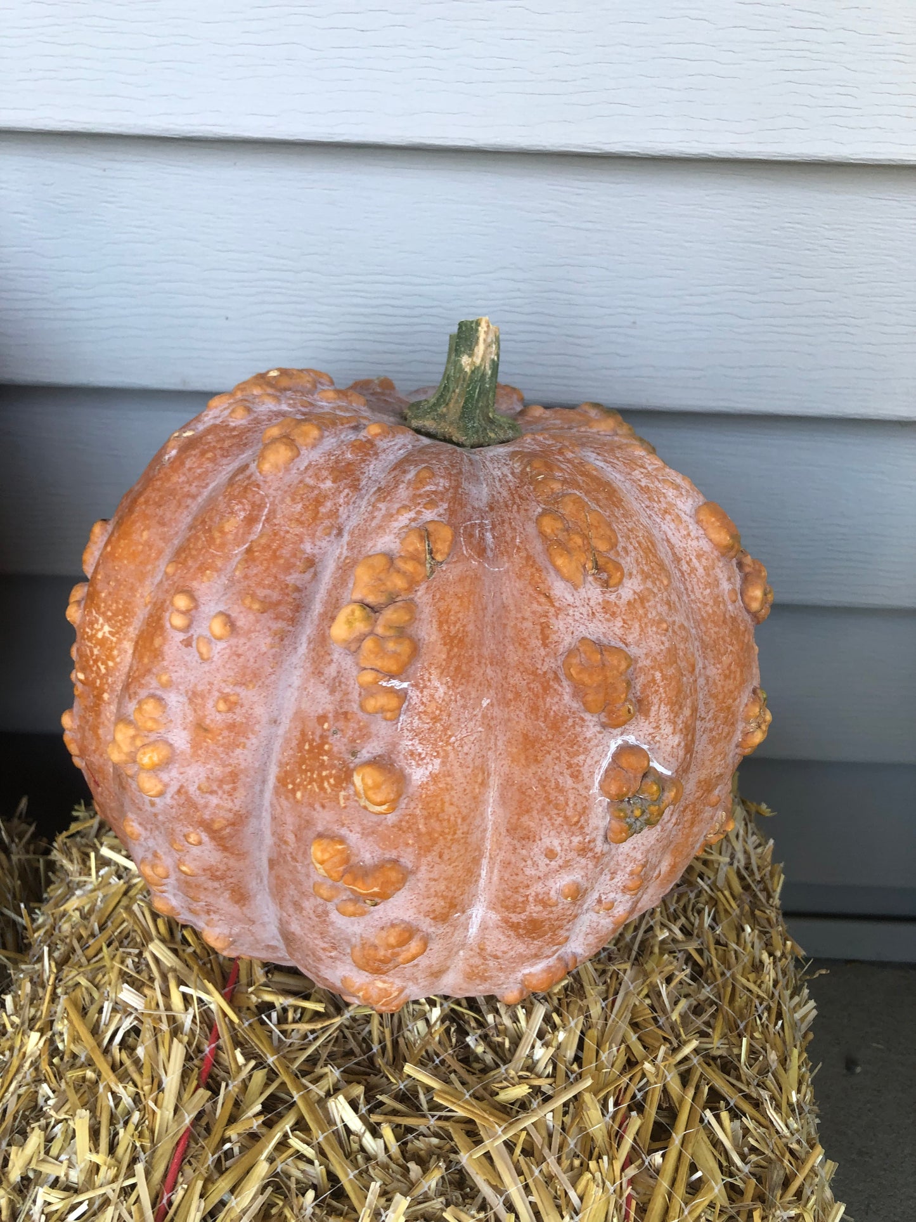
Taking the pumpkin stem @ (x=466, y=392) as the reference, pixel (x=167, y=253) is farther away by 11.7cm.
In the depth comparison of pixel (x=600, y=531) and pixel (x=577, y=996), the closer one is pixel (x=600, y=531).
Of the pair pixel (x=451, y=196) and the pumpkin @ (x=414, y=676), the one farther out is pixel (x=451, y=196).
